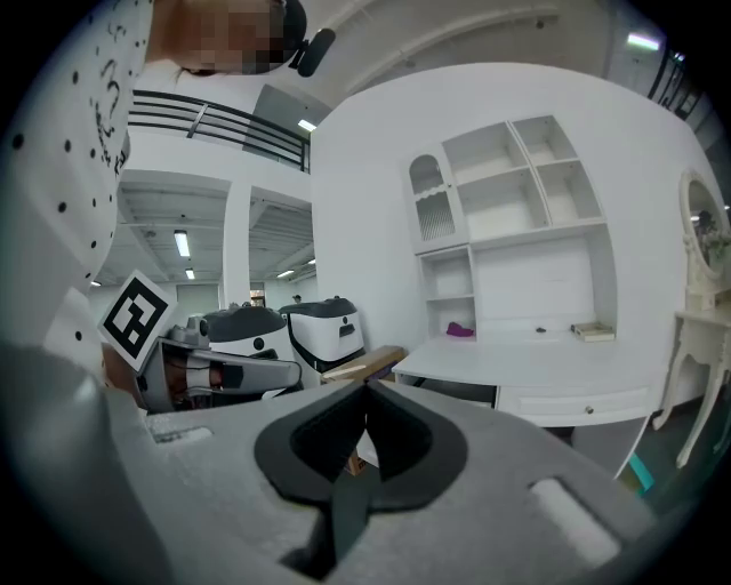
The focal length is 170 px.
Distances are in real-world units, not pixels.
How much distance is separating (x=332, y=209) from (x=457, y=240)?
4.599ft

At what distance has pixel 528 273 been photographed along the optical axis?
2.429 ft

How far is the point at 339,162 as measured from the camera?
163.4cm

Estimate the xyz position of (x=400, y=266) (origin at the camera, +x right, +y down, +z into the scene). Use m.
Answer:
(0.236, -0.189, 1.244)

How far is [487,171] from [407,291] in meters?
0.960

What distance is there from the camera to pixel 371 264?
1.417 meters

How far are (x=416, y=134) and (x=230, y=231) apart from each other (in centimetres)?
178.9

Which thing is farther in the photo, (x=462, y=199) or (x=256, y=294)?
(x=256, y=294)

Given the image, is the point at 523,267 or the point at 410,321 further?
the point at 410,321

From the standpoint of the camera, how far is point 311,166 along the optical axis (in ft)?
6.674

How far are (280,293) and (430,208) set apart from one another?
647.0 centimetres

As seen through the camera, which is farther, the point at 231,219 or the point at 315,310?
the point at 231,219

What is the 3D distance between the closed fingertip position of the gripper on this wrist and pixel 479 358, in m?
0.693

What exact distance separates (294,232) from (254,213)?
1.033 m

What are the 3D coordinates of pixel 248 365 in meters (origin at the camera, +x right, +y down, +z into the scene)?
(-0.103, 0.062, 0.126)

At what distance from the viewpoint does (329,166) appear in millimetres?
1754

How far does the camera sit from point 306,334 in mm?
1059

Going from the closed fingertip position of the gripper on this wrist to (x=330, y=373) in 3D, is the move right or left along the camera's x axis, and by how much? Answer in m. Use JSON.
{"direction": "left", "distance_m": 0.183}

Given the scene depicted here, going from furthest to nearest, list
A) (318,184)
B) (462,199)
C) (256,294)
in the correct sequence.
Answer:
1. (256,294)
2. (318,184)
3. (462,199)

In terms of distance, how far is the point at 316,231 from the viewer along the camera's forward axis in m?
1.929

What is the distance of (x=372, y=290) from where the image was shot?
1.427 m

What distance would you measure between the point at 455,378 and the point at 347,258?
1344mm

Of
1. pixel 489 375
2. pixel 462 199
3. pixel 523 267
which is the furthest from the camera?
pixel 462 199

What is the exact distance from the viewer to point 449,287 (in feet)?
3.424

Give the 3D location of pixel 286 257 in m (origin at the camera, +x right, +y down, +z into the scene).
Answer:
(-2.333, -1.001, 4.625)

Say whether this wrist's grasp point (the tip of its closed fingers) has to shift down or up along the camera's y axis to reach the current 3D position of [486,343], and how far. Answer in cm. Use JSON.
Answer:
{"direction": "down", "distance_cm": 18.9}

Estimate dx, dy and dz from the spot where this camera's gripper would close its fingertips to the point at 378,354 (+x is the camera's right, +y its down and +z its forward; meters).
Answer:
(0.075, 0.343, 0.962)
